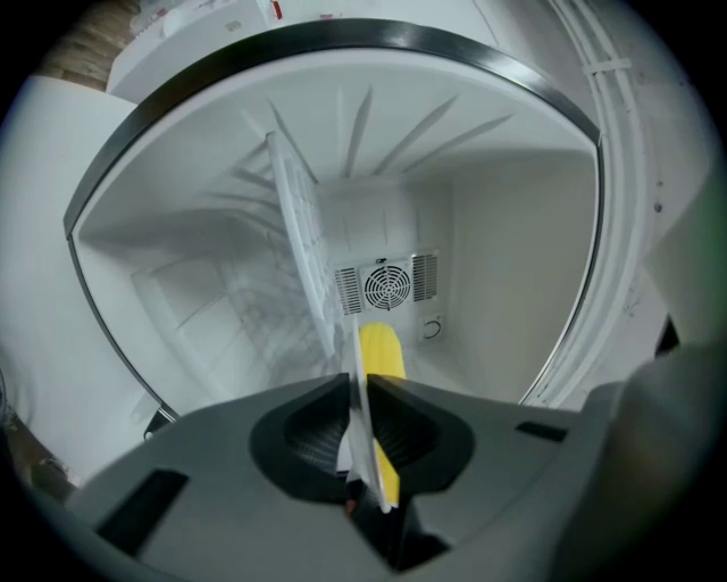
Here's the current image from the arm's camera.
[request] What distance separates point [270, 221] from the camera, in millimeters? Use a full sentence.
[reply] The z-distance from the camera to point [270, 221] is 228 mm.
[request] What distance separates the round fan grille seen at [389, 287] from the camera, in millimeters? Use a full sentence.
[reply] The z-distance from the camera to the round fan grille seen at [389, 287] is 292 mm.
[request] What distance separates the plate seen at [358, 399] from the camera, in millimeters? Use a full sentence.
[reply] The z-distance from the camera to the plate seen at [358, 399] is 104 mm.
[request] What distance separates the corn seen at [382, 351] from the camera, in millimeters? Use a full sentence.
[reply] The z-distance from the camera to the corn seen at [382, 351] is 151 mm.
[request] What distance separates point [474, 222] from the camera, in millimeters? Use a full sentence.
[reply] The z-distance from the camera to point [474, 222] is 221 mm.
